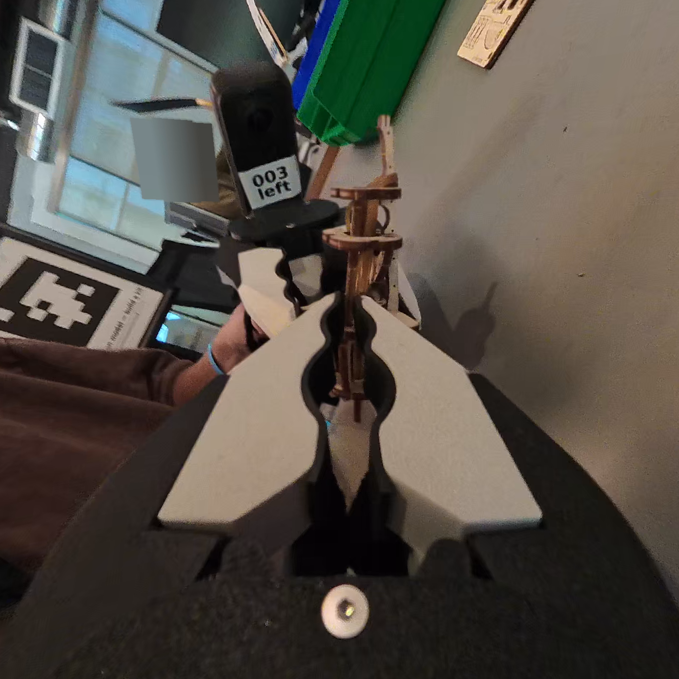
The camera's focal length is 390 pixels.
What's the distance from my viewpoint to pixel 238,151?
Pixel 238,151 sits about 24.0 centimeters away.

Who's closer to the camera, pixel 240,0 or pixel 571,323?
Should be pixel 571,323.

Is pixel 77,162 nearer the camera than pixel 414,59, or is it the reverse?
Going with pixel 414,59.

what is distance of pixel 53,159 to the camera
It's 411.2 centimeters away.

